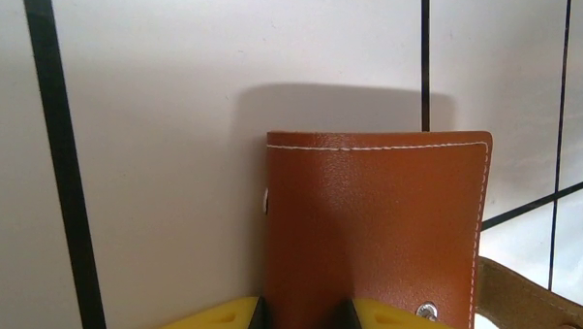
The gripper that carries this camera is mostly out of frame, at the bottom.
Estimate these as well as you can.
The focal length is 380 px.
Q1. Work out how far left or right the tan strap near (525, 310) is from the claw.
A1. Around 6.6cm right.

Q2. depth of the tan strap near (525, 310)
A2. Somewhere near 11.4cm.

